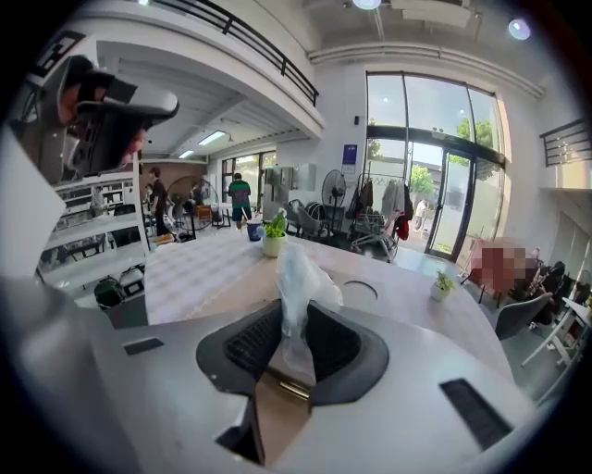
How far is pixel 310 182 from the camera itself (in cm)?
327.1

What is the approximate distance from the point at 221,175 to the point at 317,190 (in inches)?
177.23

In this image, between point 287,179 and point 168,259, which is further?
point 287,179

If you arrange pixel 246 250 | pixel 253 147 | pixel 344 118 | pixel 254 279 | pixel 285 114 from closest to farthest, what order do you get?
pixel 254 279 → pixel 246 250 → pixel 285 114 → pixel 344 118 → pixel 253 147

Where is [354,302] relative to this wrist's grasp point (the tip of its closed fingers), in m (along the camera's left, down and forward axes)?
(-0.144, 0.106, 0.192)

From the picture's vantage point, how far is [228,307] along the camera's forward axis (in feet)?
0.88

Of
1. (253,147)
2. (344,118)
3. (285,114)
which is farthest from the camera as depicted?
(253,147)

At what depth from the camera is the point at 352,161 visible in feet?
9.30

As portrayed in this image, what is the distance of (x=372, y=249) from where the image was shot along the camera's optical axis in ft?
8.80

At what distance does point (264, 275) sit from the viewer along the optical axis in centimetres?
40.4

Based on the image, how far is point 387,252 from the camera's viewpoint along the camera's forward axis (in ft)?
7.21

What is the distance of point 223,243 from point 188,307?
385mm

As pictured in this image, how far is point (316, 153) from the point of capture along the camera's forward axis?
3.21 metres

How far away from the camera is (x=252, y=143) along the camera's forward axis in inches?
161.77

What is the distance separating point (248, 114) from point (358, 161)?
2596 mm

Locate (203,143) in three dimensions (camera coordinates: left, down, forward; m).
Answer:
(2.532, -2.489, 2.979)

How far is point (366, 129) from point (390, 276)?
3.60 metres

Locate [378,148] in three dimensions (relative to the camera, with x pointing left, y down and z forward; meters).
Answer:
(-1.884, -1.977, 2.645)

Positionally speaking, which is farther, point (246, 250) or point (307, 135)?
point (307, 135)

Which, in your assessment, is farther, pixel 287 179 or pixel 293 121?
pixel 287 179

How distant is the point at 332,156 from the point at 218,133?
270.3 centimetres

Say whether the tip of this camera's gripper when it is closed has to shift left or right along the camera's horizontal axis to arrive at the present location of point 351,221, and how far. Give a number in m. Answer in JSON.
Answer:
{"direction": "right", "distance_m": 1.297}

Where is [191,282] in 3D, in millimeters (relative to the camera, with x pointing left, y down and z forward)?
(291, 133, 323)

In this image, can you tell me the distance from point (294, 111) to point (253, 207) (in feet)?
11.75

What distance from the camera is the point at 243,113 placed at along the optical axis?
2.26m

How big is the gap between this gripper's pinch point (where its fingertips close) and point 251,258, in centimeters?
42.1

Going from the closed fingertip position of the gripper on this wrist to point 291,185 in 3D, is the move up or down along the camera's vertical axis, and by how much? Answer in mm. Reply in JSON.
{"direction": "up", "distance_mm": 1254}
